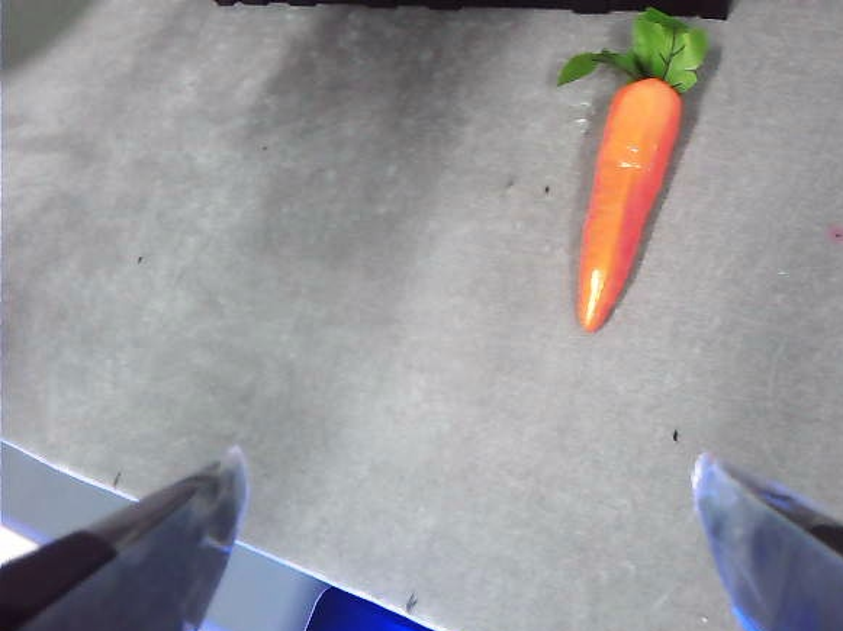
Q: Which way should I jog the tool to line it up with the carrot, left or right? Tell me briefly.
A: Hmm, right.
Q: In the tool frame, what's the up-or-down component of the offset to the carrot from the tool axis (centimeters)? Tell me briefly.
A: Target offset 9.4cm up.
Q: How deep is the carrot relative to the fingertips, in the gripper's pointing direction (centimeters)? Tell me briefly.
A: Still 28.2cm.
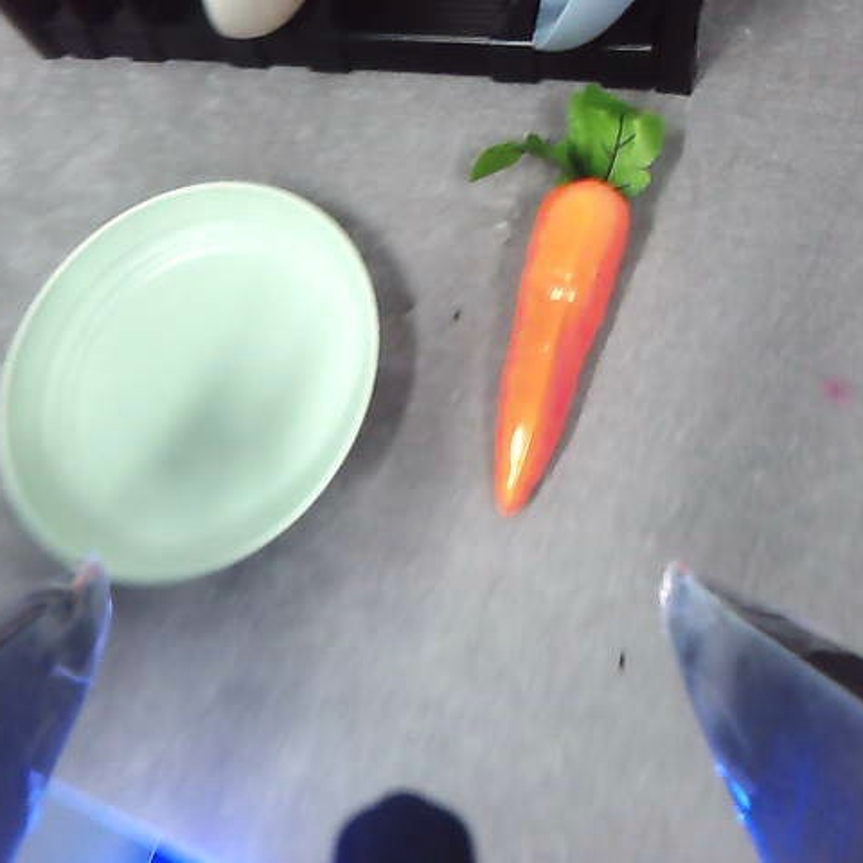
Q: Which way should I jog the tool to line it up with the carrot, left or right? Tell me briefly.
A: Hmm, right.
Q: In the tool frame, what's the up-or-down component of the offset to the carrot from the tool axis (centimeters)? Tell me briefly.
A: Target offset 6.0cm up.
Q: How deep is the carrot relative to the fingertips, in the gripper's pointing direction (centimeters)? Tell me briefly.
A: Still 24.9cm.
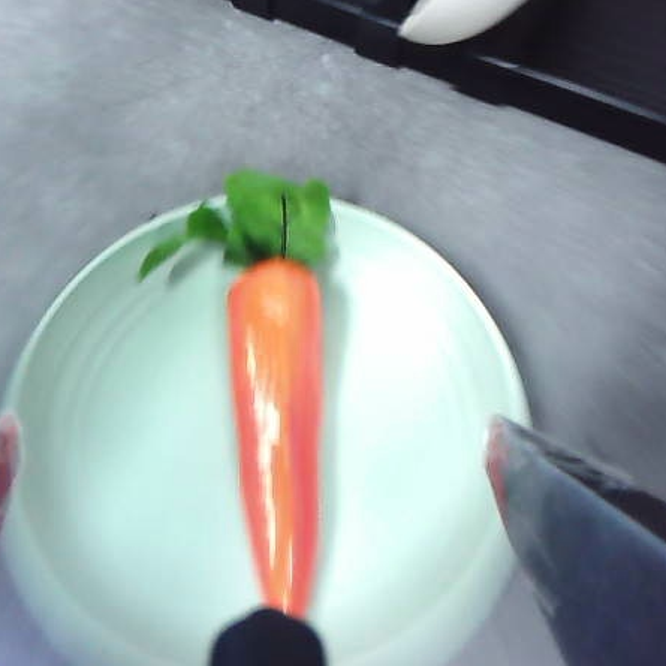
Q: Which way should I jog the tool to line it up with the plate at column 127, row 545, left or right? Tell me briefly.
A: Hmm, left.
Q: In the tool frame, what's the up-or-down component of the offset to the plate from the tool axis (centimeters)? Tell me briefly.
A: Target offset 10.8cm down.
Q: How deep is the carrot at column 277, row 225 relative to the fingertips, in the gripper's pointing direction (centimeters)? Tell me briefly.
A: Still 13.8cm.
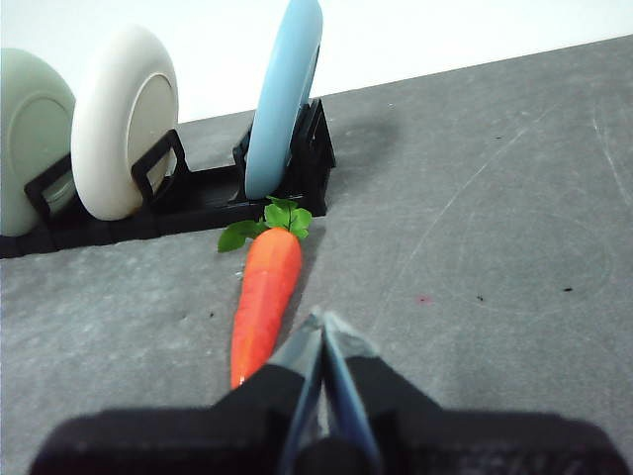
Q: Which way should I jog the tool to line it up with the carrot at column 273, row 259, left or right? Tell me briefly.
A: Hmm, left.
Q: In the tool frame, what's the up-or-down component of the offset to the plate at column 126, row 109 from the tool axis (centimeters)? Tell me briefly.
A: Target offset 3.5cm up.
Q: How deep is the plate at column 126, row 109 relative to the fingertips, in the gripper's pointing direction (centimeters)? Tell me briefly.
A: Still 28.3cm.
